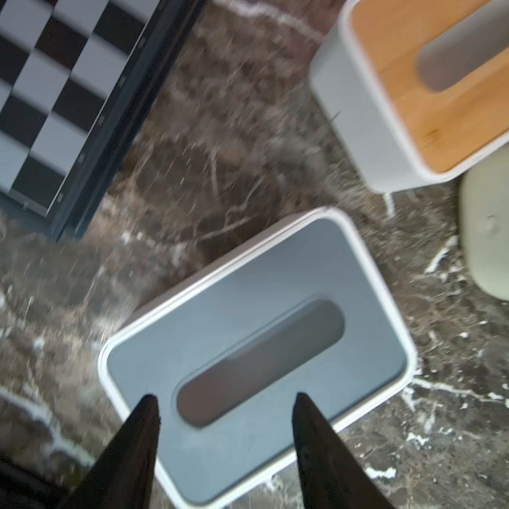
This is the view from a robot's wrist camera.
Question: How far left or right, up or down, and forward or back must the fingertips move to reach the bamboo-lidded tissue box at x=499, y=75?
Answer: 0.175 m to the right, 0.097 m up and 0.144 m forward

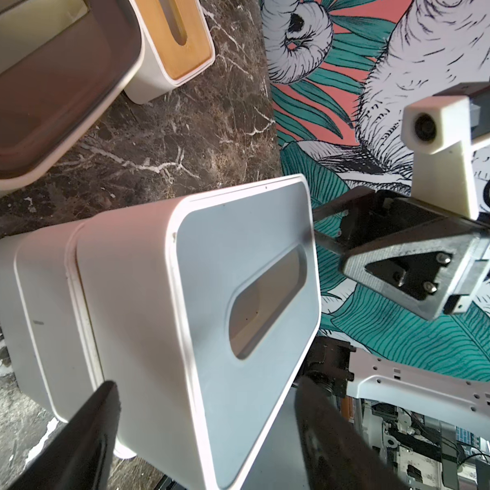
Question: How far left or right, up or down, and forward or back must the fingertips move to reach the bamboo-lidded tissue box at x=179, y=53?
Answer: 0.026 m to the left, 0.120 m up and 0.292 m forward

